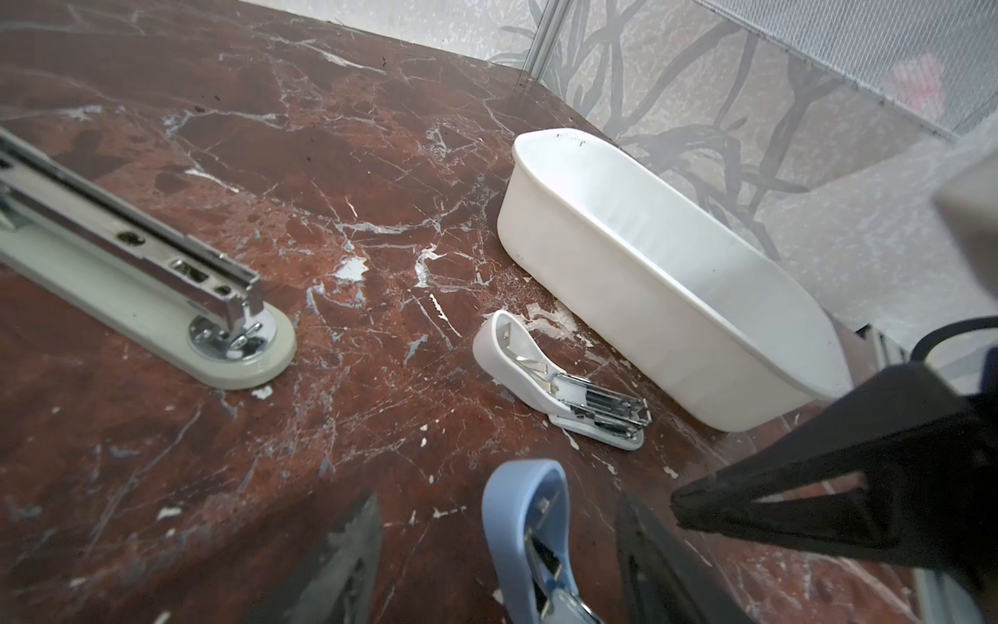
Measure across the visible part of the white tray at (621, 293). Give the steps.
True span ≈ 21.6 cm
Opposite edges: (512, 148), (808, 403)
Span in pixels = sqrt((808 - 512)^2 + (403 - 148)^2) = 391 px
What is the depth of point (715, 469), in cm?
21.0
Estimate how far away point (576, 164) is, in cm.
32.6
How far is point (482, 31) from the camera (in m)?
0.626
